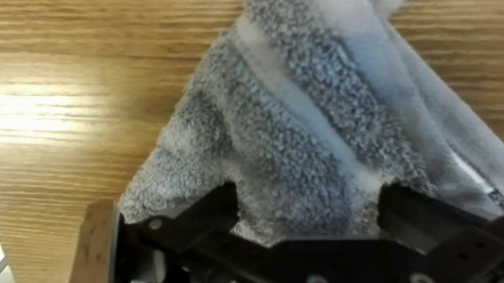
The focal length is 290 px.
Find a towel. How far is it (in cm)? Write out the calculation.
Position in the image: (275, 129)
Endpoints: (167, 123), (484, 123)
Span in the image = 484 − 167 = 317 px
True span ≈ 13.2 cm
Distance = focal length × true span / span in the image = 290 × 13.2 / 317 = 12.1 cm
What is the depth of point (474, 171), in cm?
11.9
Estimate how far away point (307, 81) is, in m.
0.12
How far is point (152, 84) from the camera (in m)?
0.13
